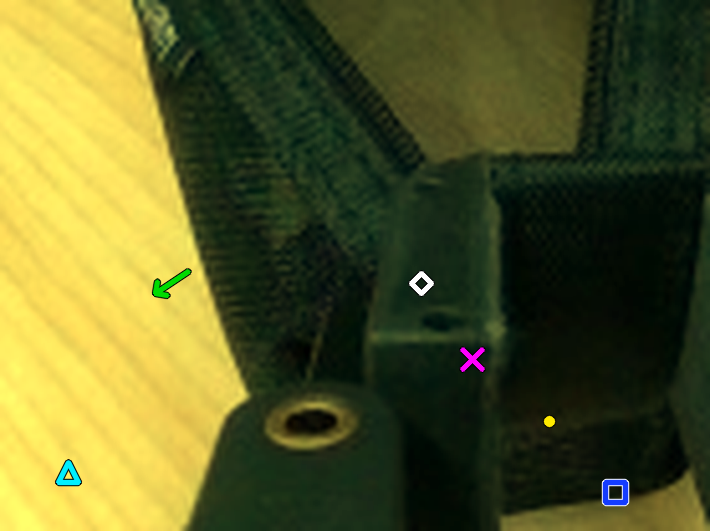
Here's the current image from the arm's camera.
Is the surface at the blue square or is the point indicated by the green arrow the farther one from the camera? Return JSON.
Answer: {"result": "point indicated by the green arrow"}
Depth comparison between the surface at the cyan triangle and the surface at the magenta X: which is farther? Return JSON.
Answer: {"result": "surface at the cyan triangle"}
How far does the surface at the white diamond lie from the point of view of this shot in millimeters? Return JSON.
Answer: {"result_mm": 81}
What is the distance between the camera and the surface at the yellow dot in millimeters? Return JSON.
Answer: {"result_mm": 111}
